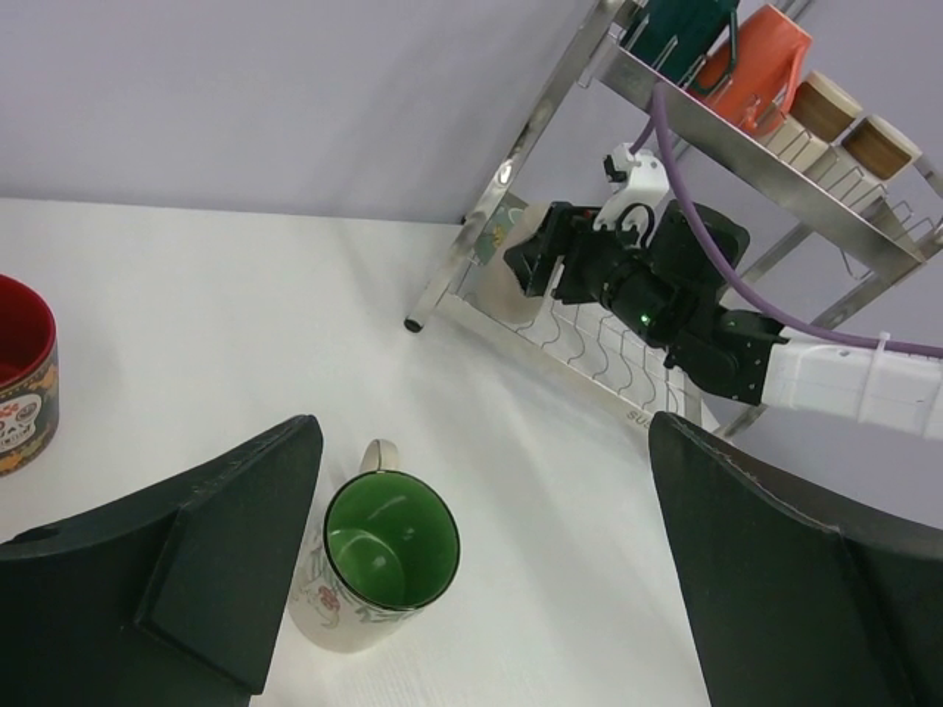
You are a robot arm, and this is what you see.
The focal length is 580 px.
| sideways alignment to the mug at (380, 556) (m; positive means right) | -0.086 |
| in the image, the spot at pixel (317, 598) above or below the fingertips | below |
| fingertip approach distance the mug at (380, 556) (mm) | 102 |
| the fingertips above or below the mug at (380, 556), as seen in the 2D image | above |
